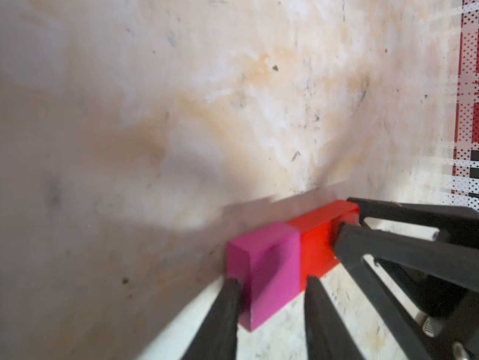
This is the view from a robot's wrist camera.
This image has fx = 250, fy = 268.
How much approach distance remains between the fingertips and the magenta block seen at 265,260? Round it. Approx. 0.01 m.
